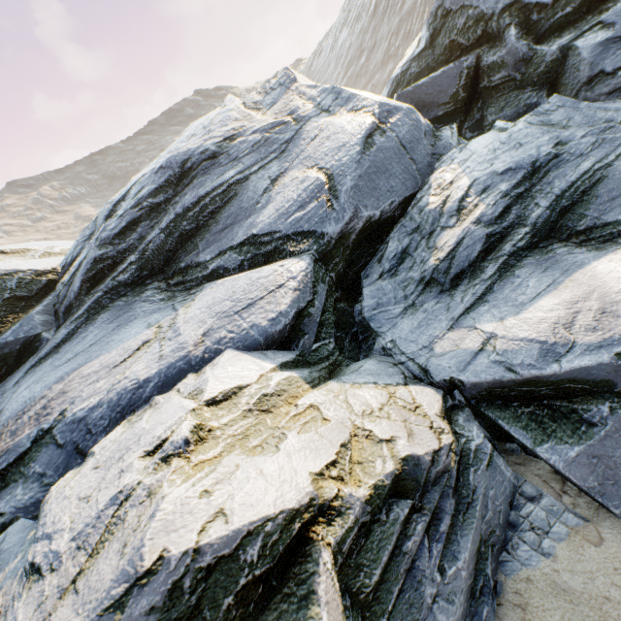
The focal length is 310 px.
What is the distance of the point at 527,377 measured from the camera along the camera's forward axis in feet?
13.1

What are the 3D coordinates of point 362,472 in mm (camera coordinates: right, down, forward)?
(569, 1771, 3404)

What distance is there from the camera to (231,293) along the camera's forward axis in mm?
6242

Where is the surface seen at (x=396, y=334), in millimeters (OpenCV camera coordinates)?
(1653, 458, 5977)

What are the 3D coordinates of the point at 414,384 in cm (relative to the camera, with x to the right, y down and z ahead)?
(165, 118, 492)

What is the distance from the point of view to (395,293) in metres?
6.57

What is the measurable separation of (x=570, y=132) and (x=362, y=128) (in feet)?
13.8

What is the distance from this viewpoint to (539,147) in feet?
19.5

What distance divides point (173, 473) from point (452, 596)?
3.24 m

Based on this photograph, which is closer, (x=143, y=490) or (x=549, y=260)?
(x=143, y=490)

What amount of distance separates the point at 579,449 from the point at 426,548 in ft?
7.03

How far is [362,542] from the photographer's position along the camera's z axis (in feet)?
10.2

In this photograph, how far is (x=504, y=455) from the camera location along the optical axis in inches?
193

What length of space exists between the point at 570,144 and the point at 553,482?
19.1 ft

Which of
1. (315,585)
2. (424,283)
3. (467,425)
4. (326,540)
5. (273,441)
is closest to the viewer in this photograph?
(315,585)

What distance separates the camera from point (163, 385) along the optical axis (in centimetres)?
525

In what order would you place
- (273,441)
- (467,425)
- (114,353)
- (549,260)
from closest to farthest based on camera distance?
(273,441), (467,425), (549,260), (114,353)

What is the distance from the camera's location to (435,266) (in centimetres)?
600

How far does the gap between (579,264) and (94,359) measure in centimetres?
933

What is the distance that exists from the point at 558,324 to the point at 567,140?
4090 mm

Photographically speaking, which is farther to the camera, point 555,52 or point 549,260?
point 555,52

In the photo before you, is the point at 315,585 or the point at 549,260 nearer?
the point at 315,585

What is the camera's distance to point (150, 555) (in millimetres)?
2191
